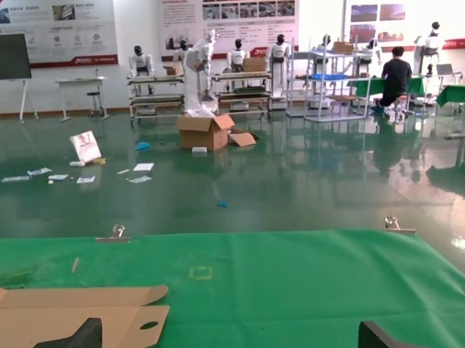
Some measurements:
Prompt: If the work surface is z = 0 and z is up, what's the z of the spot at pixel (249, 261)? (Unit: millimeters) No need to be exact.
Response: approximately 0 millimeters

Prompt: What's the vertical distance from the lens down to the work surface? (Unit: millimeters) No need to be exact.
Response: approximately 348 millimeters

